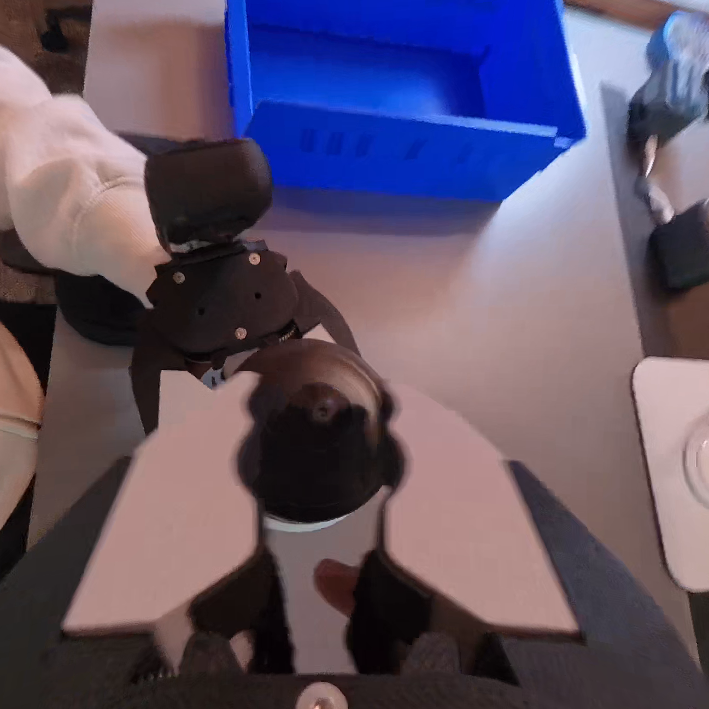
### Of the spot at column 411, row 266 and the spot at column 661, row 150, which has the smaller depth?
The spot at column 411, row 266.

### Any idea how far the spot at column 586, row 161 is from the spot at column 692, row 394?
Approx. 288 millimeters.

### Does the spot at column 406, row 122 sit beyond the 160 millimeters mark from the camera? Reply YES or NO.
YES.

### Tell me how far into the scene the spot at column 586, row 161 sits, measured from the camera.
Approx. 567 millimeters.

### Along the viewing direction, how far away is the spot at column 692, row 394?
Approx. 496 millimeters.

